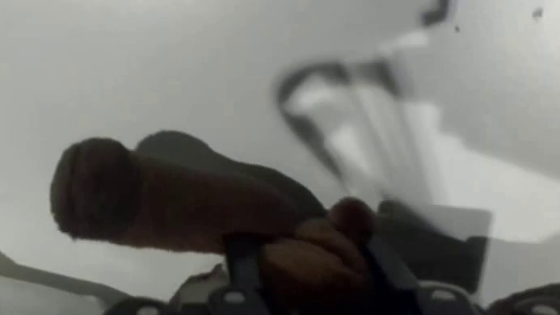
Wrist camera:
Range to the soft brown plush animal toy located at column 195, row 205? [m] 0.155 m.
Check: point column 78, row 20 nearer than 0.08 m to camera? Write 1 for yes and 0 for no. 0
